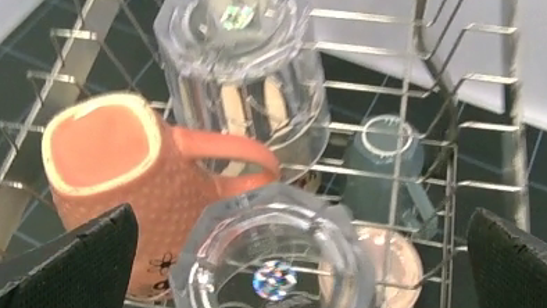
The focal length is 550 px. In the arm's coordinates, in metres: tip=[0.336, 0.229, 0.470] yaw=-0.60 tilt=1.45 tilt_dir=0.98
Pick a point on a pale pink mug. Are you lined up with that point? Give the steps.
Pale pink mug: at (111, 154)
Spot straight below the gripper: (304, 264)
Error right in the image ≈ -0.071 m
Error up in the image ≈ 0.040 m
Image right, in the arm's axes = (cos(yaw), sin(yaw)) = (cos(-0.60), sin(-0.60)) = (0.825, -0.565)
Image up, in the arm's axes = (-sin(yaw), cos(yaw)) = (0.565, 0.825)
Move = error right · image right + error up · image up = -0.071 · (0.825, -0.565) + 0.040 · (0.565, 0.825) = (-0.036, 0.073) m
New position = tip + move = (0.336, 0.229) + (-0.036, 0.073) = (0.300, 0.302) m
Distance to move = √((-0.036)² + 0.073²) = 0.081 m
Lined up (within 0.02 m)? 0.081 ≥ 0.02, so no
